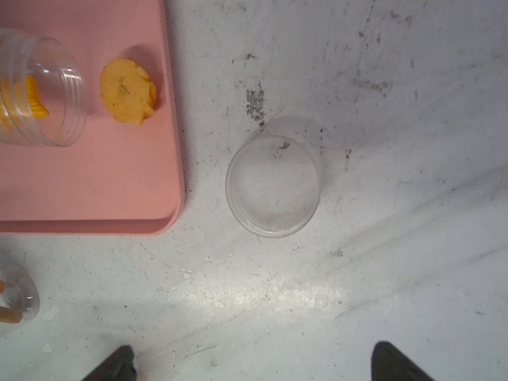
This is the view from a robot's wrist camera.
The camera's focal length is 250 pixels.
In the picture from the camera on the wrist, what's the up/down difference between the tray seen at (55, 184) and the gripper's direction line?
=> up by 0.9 cm
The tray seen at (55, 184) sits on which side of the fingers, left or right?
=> left
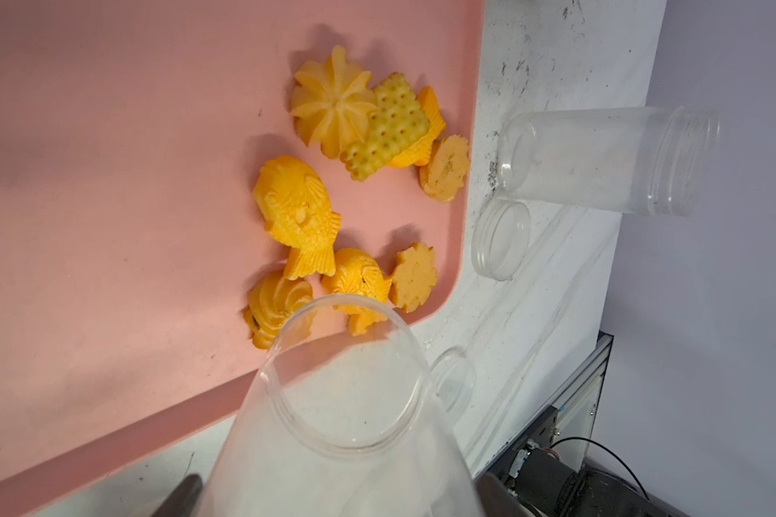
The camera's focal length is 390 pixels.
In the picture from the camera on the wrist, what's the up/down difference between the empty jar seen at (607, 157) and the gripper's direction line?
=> up by 3.9 cm
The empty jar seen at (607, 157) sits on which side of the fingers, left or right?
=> right
